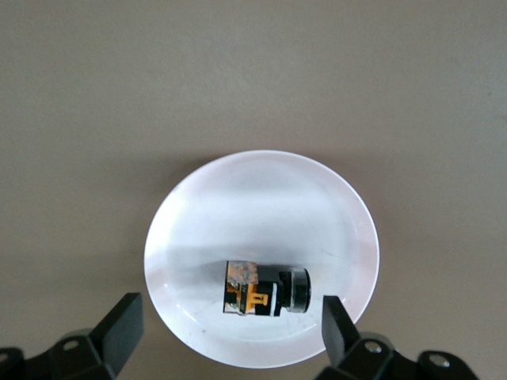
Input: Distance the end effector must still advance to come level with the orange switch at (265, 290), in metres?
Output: 0.062 metres
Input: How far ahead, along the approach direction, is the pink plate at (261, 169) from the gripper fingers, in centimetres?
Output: 8.5 centimetres
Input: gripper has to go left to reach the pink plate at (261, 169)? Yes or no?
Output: no
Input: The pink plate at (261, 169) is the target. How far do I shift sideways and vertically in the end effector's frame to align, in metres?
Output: right: 0.017 metres; up: 0.067 metres
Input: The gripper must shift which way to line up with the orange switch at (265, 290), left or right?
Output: right
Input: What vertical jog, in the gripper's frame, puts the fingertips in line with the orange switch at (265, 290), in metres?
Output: down: 0.022 metres
